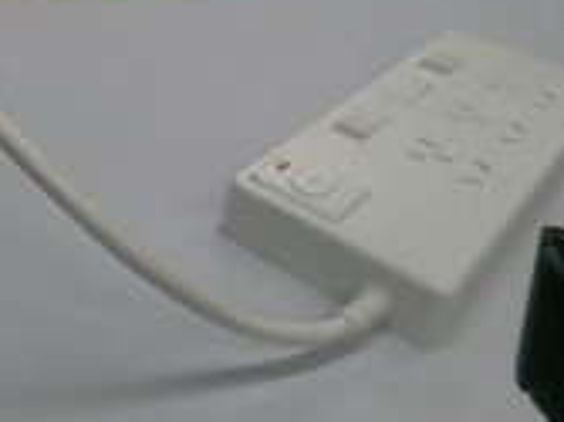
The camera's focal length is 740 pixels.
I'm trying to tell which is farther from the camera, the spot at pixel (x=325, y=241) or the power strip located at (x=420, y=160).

power strip located at (x=420, y=160)

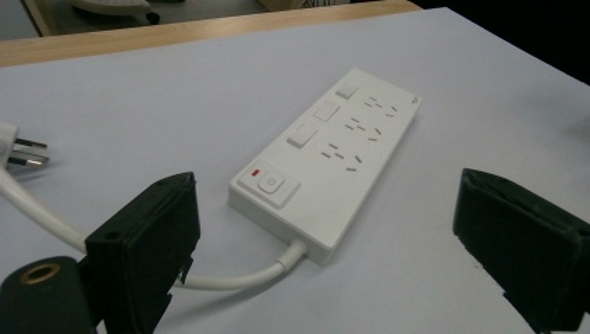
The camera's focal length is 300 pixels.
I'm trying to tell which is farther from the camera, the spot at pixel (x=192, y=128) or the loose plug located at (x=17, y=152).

spot at pixel (x=192, y=128)

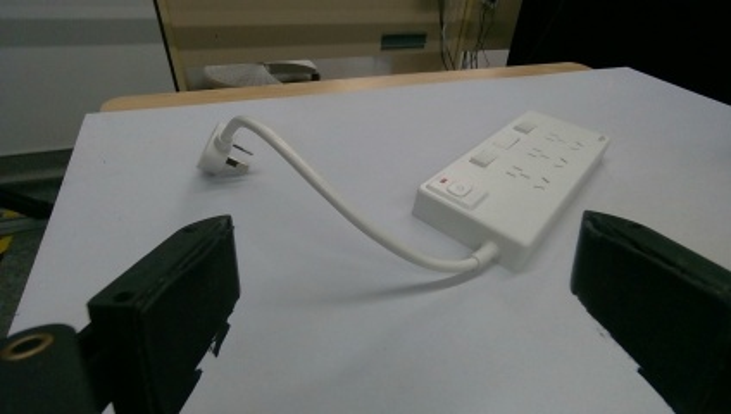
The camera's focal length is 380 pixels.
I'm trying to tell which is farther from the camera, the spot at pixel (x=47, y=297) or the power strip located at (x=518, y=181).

power strip located at (x=518, y=181)

